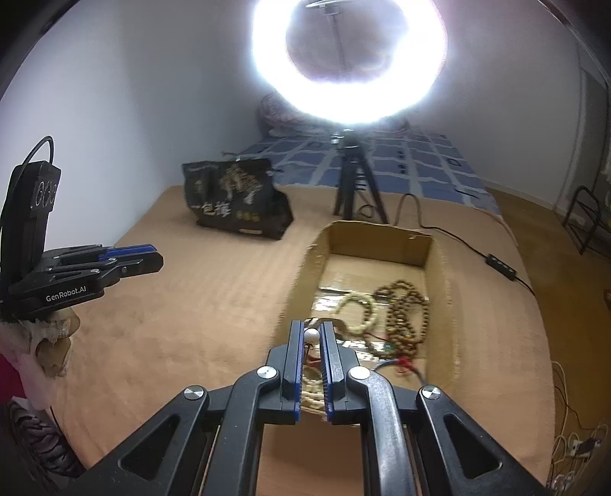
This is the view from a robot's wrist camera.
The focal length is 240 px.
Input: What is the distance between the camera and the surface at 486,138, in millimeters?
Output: 1058 mm
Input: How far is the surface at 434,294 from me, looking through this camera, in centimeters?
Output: 27.8 cm
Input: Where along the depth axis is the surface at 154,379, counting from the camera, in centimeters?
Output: 24.3 cm
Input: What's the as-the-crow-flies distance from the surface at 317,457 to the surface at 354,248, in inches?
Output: 11.7 in
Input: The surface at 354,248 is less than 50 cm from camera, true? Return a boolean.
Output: true
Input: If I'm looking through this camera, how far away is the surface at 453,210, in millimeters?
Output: 464 mm
